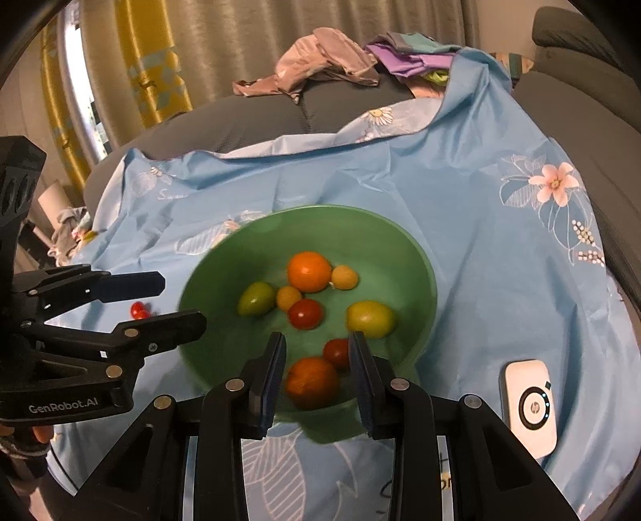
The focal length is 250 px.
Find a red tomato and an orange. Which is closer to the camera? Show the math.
Red tomato: pixel (305, 314), depth ≈ 22.6 cm
Orange: pixel (308, 268), depth ≈ 25.1 cm
Depths: 22.6 < 25.1
Closer to the camera: red tomato
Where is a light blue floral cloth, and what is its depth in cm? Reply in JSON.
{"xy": [492, 199], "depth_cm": 35.2}
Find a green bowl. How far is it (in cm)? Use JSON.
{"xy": [395, 272], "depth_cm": 22.3}
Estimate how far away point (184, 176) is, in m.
0.502
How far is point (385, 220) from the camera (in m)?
0.217
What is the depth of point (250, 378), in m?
0.083
